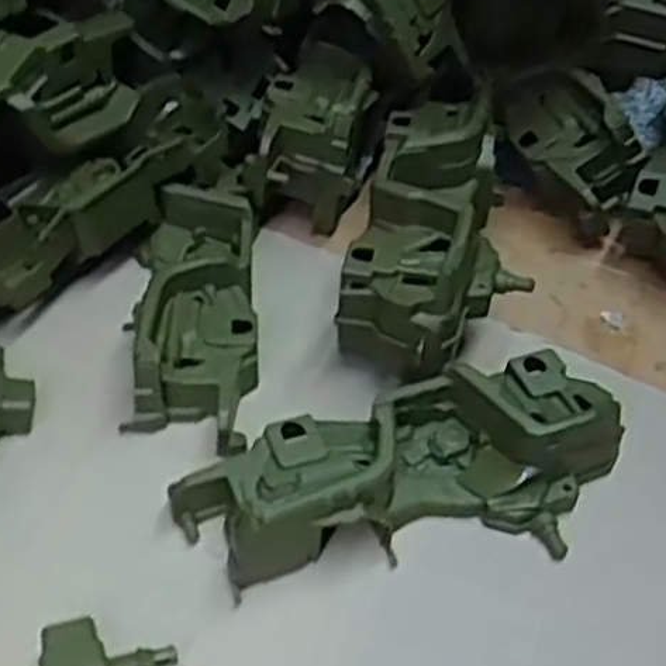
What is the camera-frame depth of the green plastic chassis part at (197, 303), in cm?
46.7
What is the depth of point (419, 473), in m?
0.390
